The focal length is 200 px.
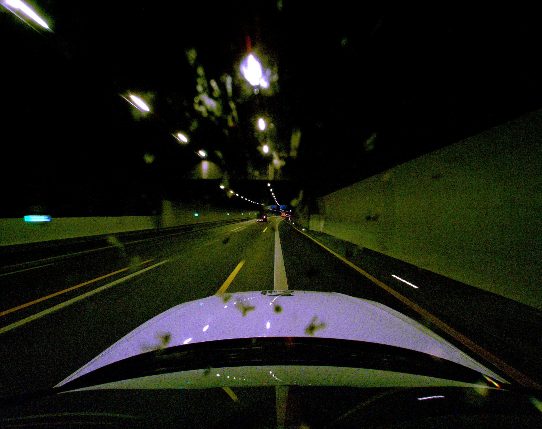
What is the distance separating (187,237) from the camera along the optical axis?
13768 millimetres

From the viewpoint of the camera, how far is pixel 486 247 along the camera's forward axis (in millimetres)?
3952

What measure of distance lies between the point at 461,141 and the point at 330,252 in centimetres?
512

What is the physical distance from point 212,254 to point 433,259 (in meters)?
6.95

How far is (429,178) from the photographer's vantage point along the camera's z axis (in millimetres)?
5358

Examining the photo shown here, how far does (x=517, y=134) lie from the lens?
332 centimetres

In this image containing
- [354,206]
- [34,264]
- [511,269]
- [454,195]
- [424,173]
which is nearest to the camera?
[511,269]

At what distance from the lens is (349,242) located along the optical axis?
34.2 ft

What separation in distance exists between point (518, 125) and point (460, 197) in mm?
1659

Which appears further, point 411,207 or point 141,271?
point 411,207

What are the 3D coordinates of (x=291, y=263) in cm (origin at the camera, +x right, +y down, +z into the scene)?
(51, 155, 630)

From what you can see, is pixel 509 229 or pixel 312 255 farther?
pixel 312 255

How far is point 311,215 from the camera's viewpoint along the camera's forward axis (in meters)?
19.6

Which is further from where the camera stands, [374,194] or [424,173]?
[374,194]

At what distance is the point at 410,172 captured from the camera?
6004 millimetres

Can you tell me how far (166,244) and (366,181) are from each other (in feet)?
33.1

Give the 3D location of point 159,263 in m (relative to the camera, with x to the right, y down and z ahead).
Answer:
(-3.65, 1.57, 6.40)

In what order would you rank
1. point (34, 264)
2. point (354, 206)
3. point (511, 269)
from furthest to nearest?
point (354, 206), point (34, 264), point (511, 269)

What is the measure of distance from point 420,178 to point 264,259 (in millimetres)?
5198

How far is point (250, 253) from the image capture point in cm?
778

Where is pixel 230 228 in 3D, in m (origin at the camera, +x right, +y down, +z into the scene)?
(-4.95, 1.67, 22.45)

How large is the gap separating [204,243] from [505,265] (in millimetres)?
10806

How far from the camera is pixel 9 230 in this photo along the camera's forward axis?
9625 mm
